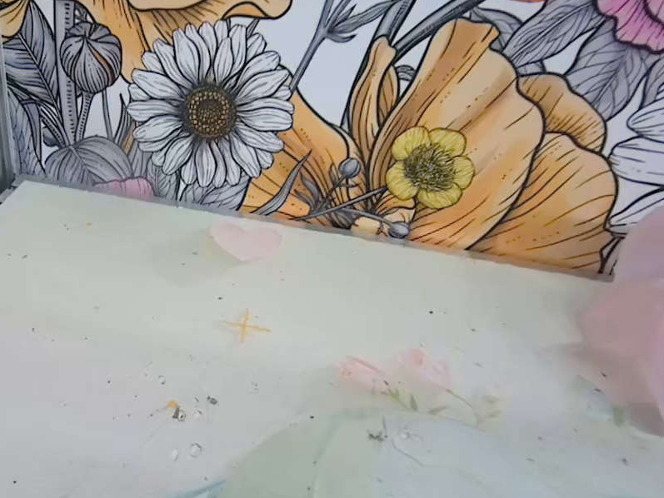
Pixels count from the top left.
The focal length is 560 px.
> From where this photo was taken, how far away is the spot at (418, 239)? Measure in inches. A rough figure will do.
I'd say 20 inches.
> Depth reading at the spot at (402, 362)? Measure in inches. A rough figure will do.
Somewhere near 13 inches.
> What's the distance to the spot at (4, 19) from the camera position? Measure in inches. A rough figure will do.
16 inches, roughly.
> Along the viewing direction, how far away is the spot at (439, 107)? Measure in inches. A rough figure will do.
Around 18 inches.
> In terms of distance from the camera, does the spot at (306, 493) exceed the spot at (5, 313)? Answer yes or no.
no
